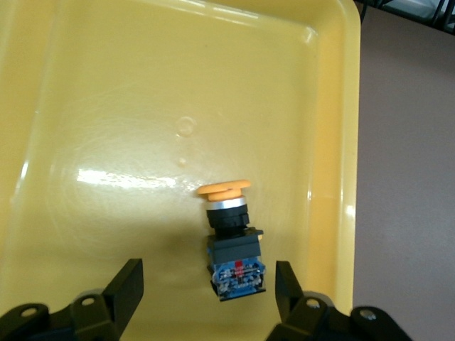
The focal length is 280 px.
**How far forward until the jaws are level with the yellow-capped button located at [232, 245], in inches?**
0.9 inches.

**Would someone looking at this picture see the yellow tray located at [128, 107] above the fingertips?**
Yes.

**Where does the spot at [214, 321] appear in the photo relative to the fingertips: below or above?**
Below.

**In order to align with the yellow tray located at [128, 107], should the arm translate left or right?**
Left.

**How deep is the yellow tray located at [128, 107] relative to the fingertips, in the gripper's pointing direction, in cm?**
5.9 centimeters.

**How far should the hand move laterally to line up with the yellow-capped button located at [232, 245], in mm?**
13 millimeters right.

